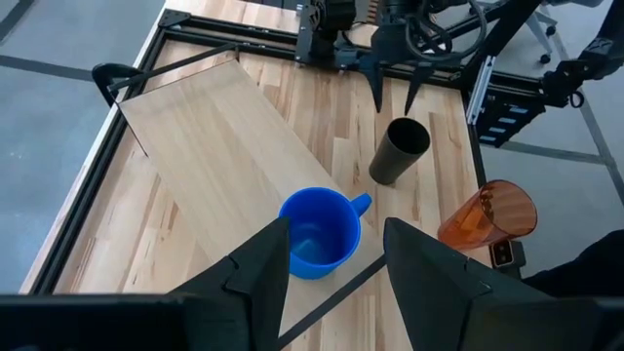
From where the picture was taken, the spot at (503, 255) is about 0.56 m away.
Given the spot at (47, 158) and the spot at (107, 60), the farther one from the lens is the spot at (107, 60).
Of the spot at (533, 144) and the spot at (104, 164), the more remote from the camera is the spot at (533, 144).
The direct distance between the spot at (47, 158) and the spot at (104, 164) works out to 1.34 m.
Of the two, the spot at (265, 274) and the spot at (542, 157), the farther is the spot at (542, 157).
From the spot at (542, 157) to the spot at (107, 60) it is 2.74 m.
